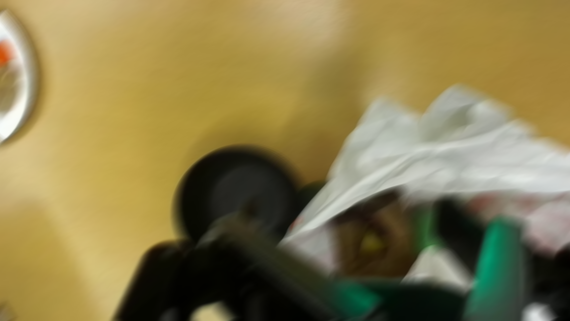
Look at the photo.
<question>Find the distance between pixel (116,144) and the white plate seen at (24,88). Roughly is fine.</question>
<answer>15 cm.</answer>
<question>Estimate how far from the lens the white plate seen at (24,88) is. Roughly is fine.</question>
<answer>47 cm.</answer>
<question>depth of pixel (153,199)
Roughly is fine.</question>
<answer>49 cm.</answer>
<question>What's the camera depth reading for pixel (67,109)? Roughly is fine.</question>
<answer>48 cm.</answer>
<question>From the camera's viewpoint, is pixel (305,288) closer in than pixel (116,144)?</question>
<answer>Yes.</answer>
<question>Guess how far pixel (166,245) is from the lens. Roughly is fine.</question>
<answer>10 cm.</answer>
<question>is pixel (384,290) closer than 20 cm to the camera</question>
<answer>Yes.</answer>
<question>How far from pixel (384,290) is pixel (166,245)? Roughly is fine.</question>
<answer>7 cm.</answer>
